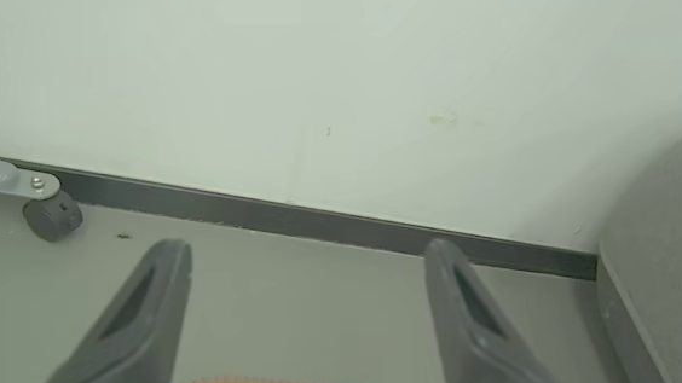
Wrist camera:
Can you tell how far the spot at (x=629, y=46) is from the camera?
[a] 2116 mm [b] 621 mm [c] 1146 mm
[b] 621 mm
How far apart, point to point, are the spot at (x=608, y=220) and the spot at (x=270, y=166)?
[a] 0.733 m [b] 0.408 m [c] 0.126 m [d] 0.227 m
[b] 0.408 m
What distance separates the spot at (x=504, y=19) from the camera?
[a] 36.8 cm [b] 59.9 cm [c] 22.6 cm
[b] 59.9 cm
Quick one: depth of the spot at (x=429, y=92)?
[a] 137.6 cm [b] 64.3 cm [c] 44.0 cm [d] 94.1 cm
[b] 64.3 cm
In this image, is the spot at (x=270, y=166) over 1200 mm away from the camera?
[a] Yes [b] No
[b] No
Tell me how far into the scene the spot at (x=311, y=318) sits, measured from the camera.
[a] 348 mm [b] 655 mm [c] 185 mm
[b] 655 mm
